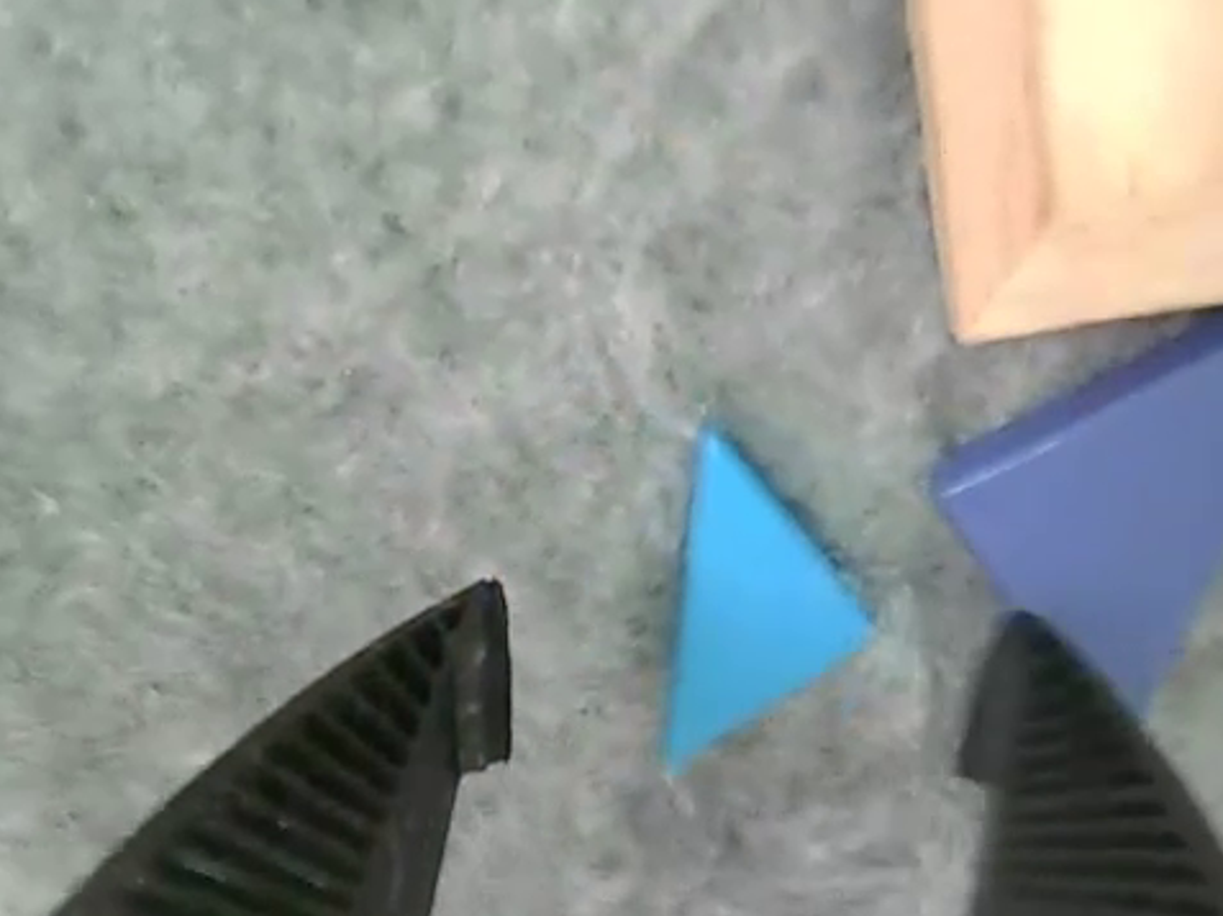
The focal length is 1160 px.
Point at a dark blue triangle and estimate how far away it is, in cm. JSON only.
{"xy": [1139, 483], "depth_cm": 13.9}
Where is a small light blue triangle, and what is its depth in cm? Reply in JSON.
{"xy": [755, 599], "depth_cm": 14.8}
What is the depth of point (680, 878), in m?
0.183
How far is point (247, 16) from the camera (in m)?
0.128
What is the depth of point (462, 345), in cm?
14.5
